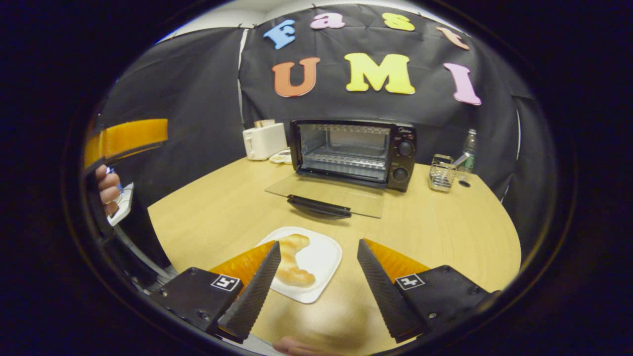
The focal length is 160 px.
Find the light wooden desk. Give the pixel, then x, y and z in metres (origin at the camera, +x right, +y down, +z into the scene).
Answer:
(444, 222), at (0.304, 0.111, 0.278)

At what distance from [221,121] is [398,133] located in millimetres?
950

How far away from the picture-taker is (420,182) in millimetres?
465

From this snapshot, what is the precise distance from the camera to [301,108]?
2.631 ft

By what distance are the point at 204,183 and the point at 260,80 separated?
2.638 feet

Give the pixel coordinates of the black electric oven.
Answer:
(354,153)

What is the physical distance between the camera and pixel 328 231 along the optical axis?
299 millimetres

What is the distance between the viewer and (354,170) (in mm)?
460

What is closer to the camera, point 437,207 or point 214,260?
point 214,260

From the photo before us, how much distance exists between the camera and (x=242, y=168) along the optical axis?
64.4cm

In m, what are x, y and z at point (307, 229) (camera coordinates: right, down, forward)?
(-0.021, 0.108, 0.306)

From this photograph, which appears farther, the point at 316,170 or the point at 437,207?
the point at 316,170

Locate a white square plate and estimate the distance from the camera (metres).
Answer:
(324,257), 0.236 metres

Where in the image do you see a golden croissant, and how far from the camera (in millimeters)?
(292, 262), 211 millimeters

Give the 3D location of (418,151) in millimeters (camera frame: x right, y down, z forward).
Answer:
(505, -175, 667)

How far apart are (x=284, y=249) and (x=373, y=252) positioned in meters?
0.166

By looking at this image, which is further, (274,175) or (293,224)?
(274,175)

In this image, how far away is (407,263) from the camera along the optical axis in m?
0.088

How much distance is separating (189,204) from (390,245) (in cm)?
58.6

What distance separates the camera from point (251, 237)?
285mm

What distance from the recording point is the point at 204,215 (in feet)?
1.134
